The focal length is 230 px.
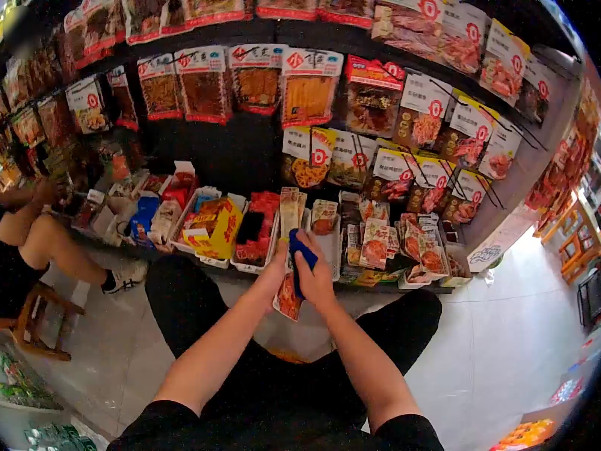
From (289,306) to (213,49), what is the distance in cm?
66.2

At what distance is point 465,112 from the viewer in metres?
0.529

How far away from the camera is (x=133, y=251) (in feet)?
2.508

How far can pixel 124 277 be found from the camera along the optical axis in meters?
0.762

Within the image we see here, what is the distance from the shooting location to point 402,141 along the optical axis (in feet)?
2.214

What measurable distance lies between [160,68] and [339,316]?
0.816 metres

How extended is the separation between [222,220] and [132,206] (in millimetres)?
468

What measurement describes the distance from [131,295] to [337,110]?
3.652 ft

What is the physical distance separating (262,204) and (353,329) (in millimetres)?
600

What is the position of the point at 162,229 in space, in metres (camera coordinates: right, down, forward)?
(-0.517, 0.020, 0.755)

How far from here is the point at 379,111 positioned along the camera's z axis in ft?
1.997

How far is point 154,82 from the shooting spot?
1.752 feet

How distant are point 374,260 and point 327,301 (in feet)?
1.184

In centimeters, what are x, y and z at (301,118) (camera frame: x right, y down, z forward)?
(0.8, -31.6, 63.2)

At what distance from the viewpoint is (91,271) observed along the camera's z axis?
2.320 ft

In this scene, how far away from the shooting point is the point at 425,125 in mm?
613

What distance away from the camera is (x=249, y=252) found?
740mm

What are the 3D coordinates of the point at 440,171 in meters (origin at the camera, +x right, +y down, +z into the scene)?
(0.545, -0.200, 0.757)

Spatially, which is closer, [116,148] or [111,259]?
[116,148]
